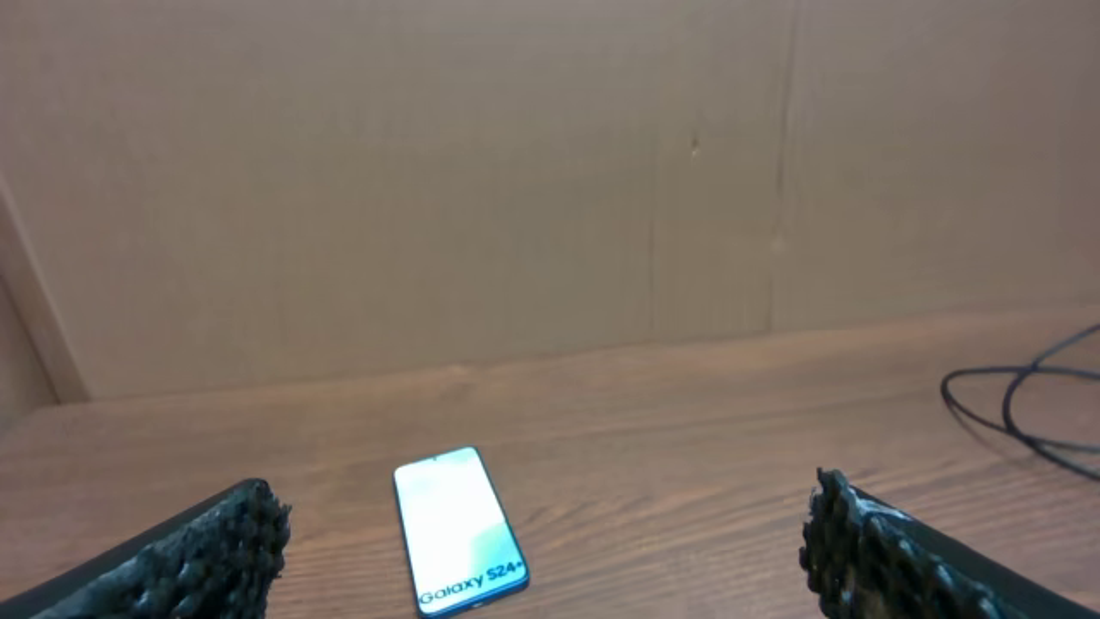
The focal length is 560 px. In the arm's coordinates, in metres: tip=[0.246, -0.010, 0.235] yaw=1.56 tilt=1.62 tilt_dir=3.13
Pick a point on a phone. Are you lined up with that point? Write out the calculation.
Phone: at (468, 566)
Spot straight below the gripper: below the picture
Offset right in the picture ~ -0.067 m
Offset up in the picture ~ 0.207 m
Picture right, in the arm's axes = (cos(yaw), sin(yaw)) = (cos(1.56), sin(1.56)) = (0.011, 1.000)
Picture up, in the arm's axes = (-sin(yaw), cos(yaw)) = (-1.000, 0.011)
Move = offset right * picture right + offset up * picture up = -0.067 * (0.011, 1.000) + 0.207 * (-1.000, 0.011) = (-0.208, -0.065) m
Target = tip + move = (0.246, -0.010) + (-0.208, -0.065) = (0.038, -0.075) m
Distance to move = sqrt((-0.208)**2 + (-0.065)**2) = 0.218 m
Lined up (within 0.02 m)? 0.218 >= 0.02, so no
